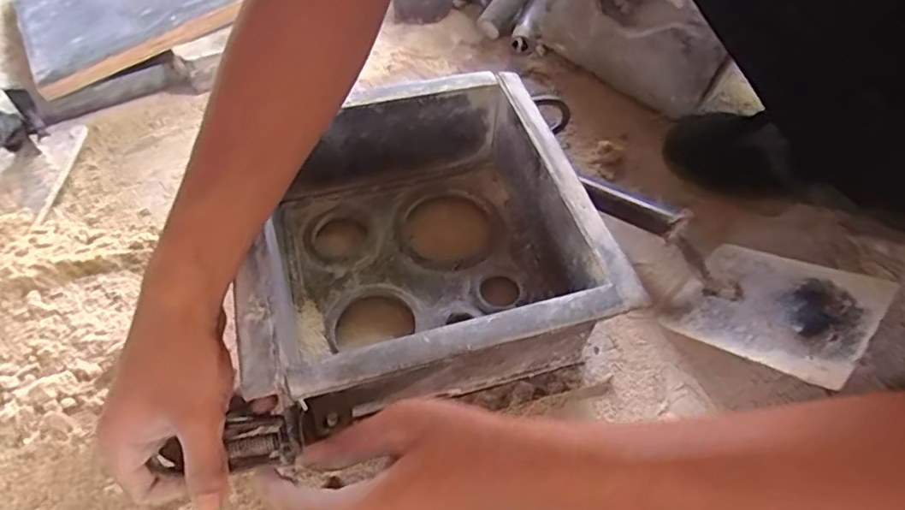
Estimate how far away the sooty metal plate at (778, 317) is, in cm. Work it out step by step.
Edge pixels: (688, 276), (868, 345)
Physical size ≈ 14.9 cm
Apparent size = √((868 − 688)² + (345 − 276)²) = 193 px
Focal length ≈ 550 px
Depth = focal length × physical size / apparent size = 550 × 14.9 / 193 = 42.5 cm
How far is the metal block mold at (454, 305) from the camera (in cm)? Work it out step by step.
Edge pixels: (223, 437), (644, 295)
Physical size ≈ 33.6 cm
Apparent size = √((644 − 223)² + (437 − 295)²) = 444 px
Depth = focal length × physical size / apparent size = 550 × 33.6 / 444 = 41.6 cm
